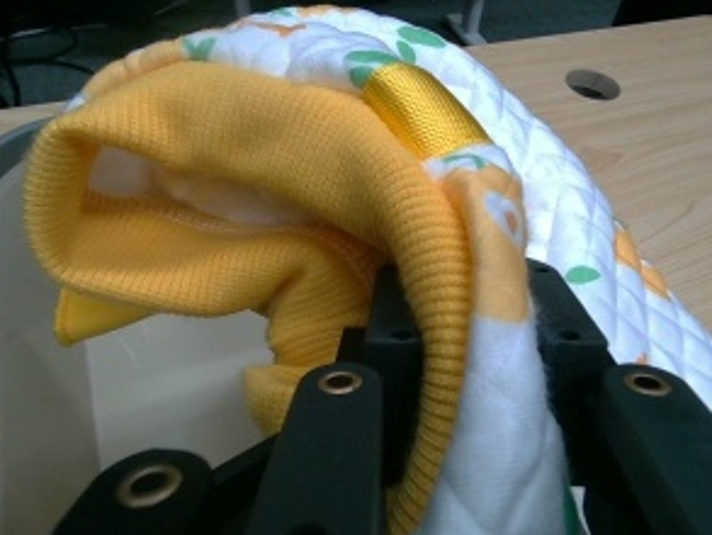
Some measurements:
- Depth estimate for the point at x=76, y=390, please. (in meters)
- About 0.234 m
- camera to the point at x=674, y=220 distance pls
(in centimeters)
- About 33.9 cm
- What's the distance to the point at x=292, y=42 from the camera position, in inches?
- About 4.3 in
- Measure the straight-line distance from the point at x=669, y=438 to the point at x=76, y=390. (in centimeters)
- About 23.6 cm
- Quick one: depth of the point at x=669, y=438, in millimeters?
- About 57 mm
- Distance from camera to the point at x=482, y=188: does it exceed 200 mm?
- No
